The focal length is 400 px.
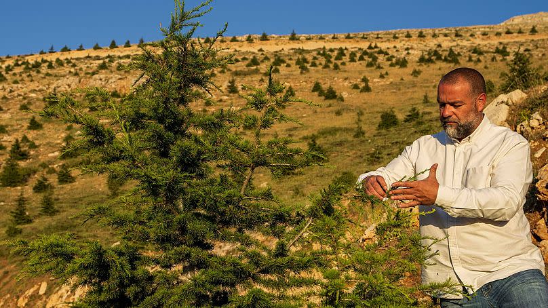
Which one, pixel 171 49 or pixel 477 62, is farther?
pixel 477 62

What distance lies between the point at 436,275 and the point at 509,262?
19.6 inches

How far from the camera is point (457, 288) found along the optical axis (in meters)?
2.42

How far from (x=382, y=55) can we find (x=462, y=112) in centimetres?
3801

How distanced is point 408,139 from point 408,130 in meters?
1.70

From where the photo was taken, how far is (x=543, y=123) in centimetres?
818

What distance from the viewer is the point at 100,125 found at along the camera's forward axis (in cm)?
414

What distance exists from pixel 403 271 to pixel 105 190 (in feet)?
51.9

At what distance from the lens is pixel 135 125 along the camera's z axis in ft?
15.1

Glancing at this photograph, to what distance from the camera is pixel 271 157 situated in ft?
14.7

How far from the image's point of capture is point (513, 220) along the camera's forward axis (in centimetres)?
221

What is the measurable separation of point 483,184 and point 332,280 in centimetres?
112

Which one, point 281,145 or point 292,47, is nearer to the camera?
point 281,145

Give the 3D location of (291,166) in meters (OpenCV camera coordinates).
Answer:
(0.20, 0.14, 4.45)

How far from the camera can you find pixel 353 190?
118 inches

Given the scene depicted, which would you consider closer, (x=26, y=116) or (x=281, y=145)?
(x=281, y=145)

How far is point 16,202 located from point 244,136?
1030 centimetres

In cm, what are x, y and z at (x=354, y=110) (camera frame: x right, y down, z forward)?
(462, -251, 2289)

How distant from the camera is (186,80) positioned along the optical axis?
16.2 feet

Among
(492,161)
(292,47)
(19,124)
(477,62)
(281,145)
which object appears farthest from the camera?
(292,47)

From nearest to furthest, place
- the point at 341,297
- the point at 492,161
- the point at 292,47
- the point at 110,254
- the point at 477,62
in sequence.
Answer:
the point at 492,161 < the point at 341,297 < the point at 110,254 < the point at 477,62 < the point at 292,47

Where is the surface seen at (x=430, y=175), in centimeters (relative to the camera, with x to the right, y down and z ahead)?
(84, 11, 213)

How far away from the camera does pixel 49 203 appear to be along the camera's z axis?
14555 millimetres
